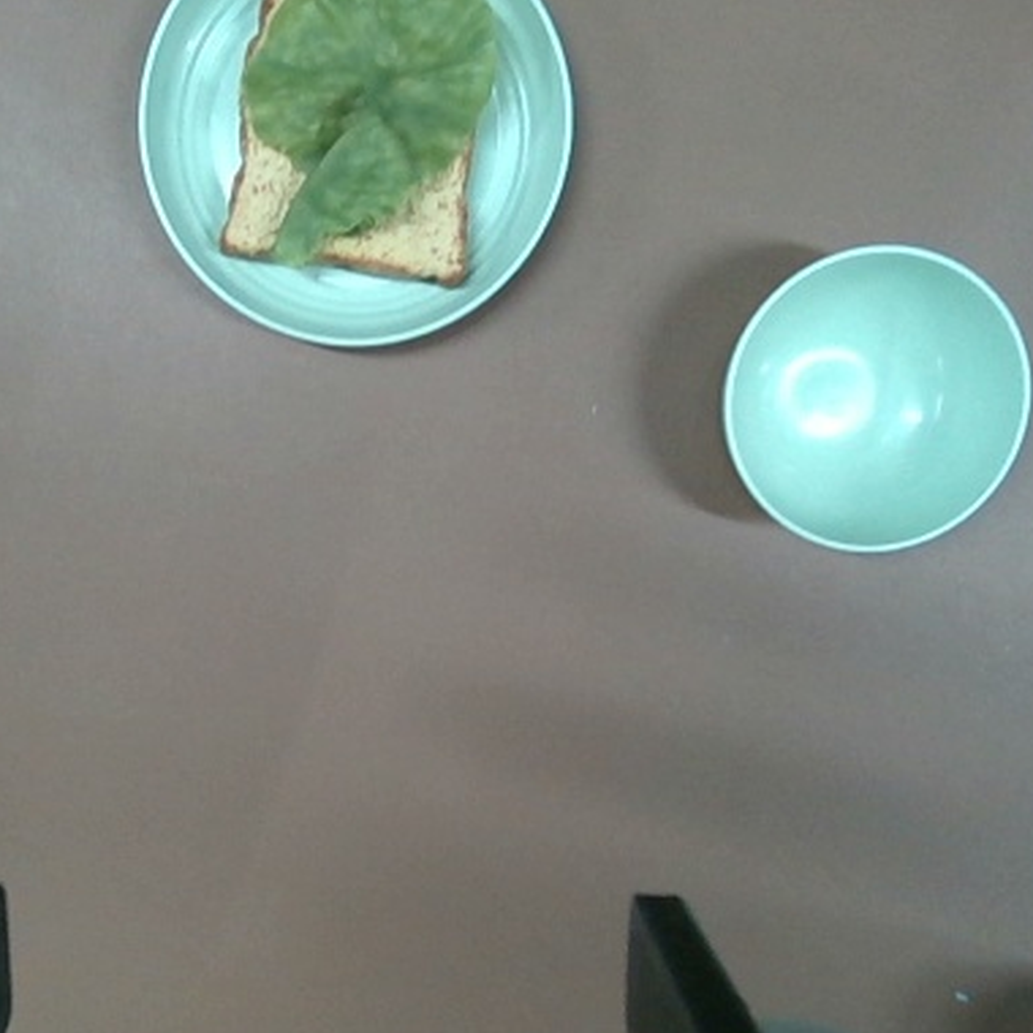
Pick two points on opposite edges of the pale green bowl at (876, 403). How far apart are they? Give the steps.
Actual span ≈ 13.5 cm
Endpoints: (876, 246), (876, 550)
Span in the image = 550 - 246 = 304 px
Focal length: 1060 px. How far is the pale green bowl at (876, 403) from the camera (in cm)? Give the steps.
Depth = focal length · actual span / span in the image = 1060 · 13.5 / 304 = 47.1 cm
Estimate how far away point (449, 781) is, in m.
0.555
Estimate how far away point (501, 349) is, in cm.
51.8
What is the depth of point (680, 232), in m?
0.507
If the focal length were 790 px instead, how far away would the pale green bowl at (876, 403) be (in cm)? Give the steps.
Depth = focal length · actual span / span in the image = 790 · 13.5 / 304 = 35.1 cm
